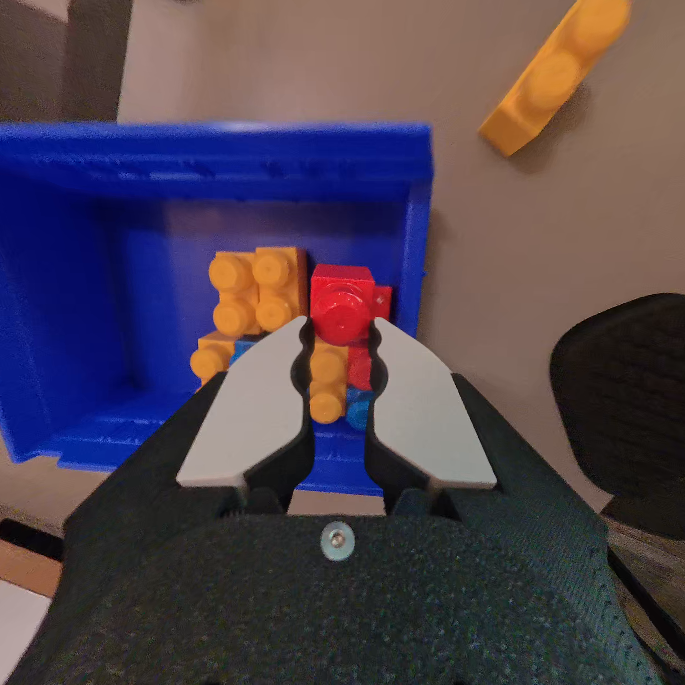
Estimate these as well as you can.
Relative to the camera, the orange block near (x=326, y=381) sits at a depth of 22.0cm.
Relative to the camera, the spot at pixel (x=305, y=285) sits at a depth of 25.2cm.
Relative to the camera, the spot at pixel (x=499, y=430) sits at a depth of 7.5cm.
Relative to the camera, the spot at pixel (x=684, y=666) sits at a depth of 120.4cm.
